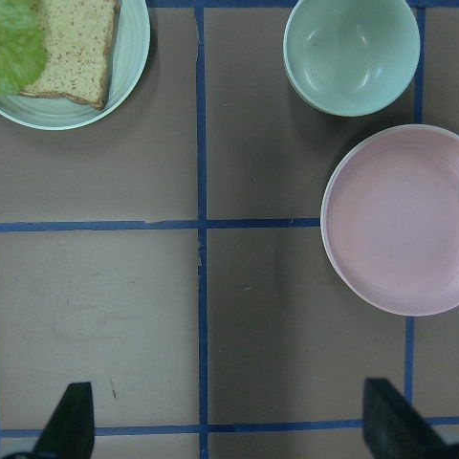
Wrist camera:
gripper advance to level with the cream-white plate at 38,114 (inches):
13
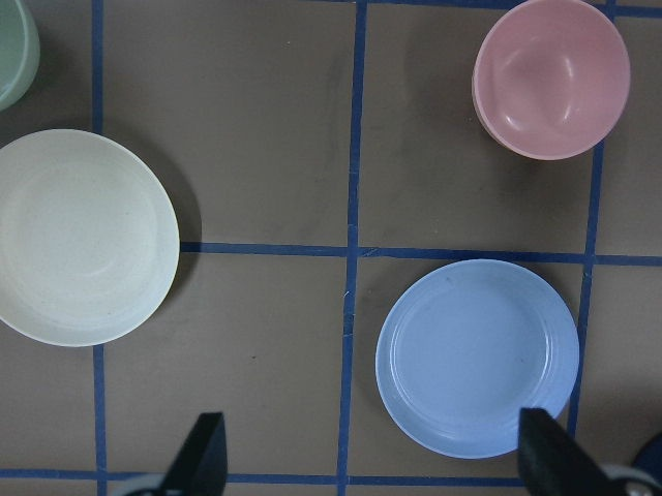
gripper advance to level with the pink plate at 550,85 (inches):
12
